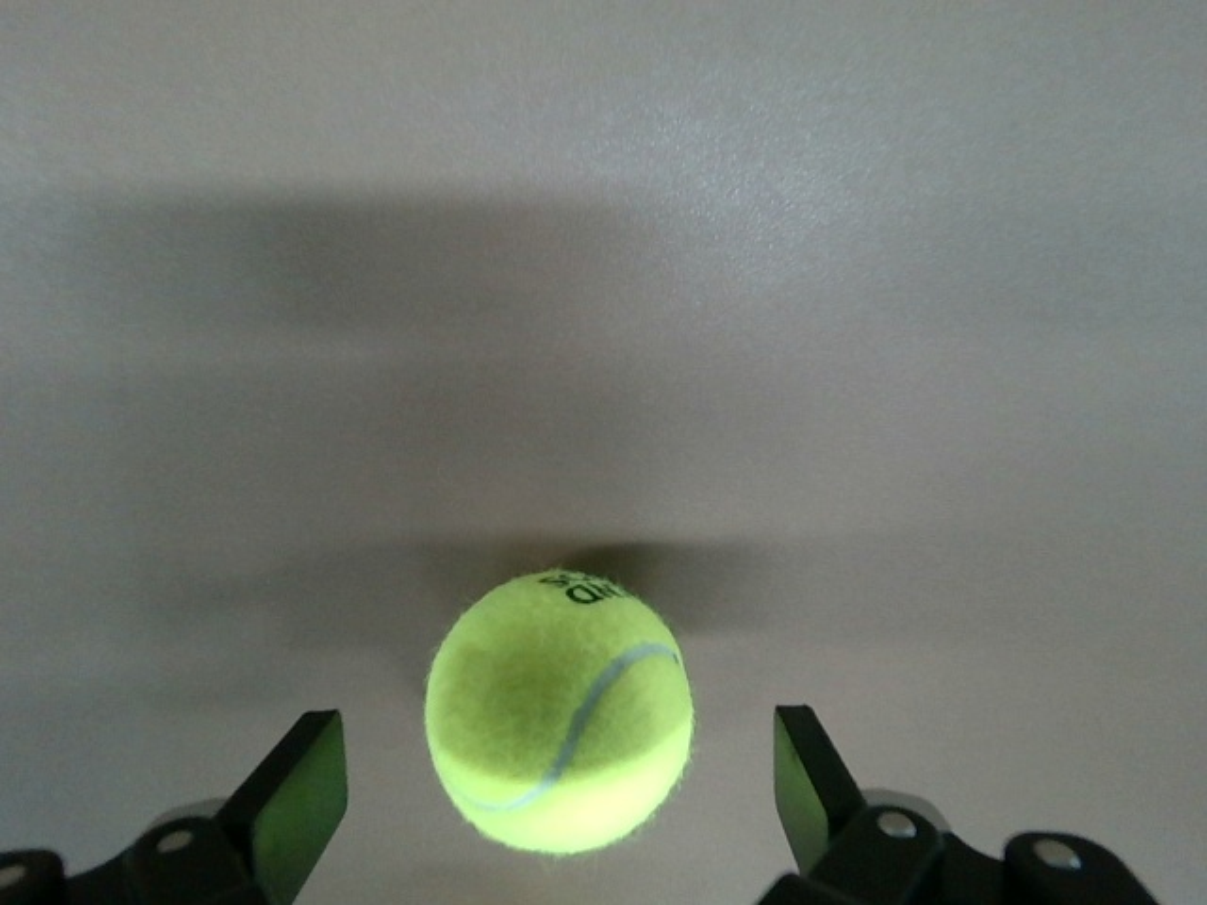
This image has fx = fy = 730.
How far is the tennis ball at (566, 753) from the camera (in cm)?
17.3
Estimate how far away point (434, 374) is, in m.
0.20
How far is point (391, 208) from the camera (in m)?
0.18
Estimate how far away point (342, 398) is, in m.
0.20
